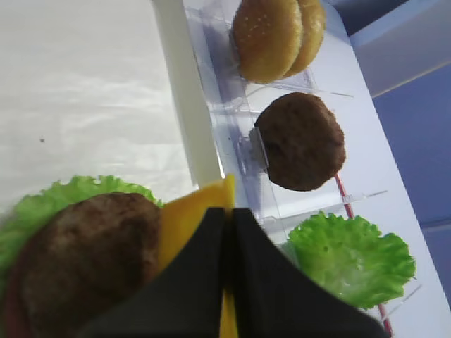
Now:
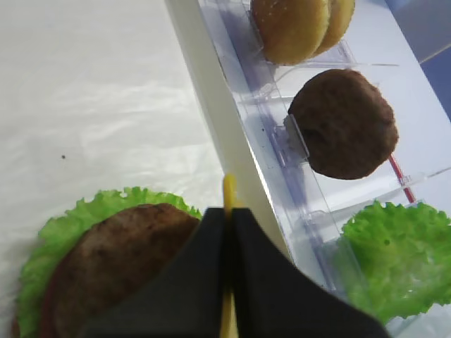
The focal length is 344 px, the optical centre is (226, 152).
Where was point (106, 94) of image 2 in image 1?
[88, 86]
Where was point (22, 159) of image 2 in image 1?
[2, 137]
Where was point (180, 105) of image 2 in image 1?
[157, 106]
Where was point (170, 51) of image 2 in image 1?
[153, 55]
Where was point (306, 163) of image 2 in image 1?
[265, 173]
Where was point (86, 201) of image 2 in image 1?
[62, 183]
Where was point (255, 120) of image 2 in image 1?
[223, 129]
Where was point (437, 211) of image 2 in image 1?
[370, 224]
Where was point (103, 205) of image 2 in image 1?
[77, 189]
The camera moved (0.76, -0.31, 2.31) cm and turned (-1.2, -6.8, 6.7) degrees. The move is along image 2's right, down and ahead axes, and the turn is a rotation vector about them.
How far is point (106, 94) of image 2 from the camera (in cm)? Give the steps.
Match in image 1: (88, 86)
Lens distortion: small
Without the rotation = (88, 86) rotated by (1.2, 6.8, -6.7) degrees = (126, 95)
Shift in x = 126 - 106 = 20 px
Pixels from centre = 126 - 226 = -100 px
Depth = (focal length * move right - pixels from centre * move ahead) / shift = (344 * 0.76 - (-100) * 2.31) / 20 = (261.44 - (-231)) / 20 = 492.44 / 20 = 24.6 cm
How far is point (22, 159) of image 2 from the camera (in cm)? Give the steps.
Match in image 1: (2, 137)
Lens distortion: small
Without the rotation = (2, 137) rotated by (1.2, 6.8, -6.7) degrees = (55, 153)
Shift in x = 55 - 22 = 33 px
Pixels from centre = 55 - 226 = -171 px
Depth = (focal length * move right - pixels from centre * move ahead) / shift = (344 * 0.76 - (-171) * 2.31) / 33 = (261.44 - (-395.01)) / 33 = 656.45 / 33 = 19.9 cm
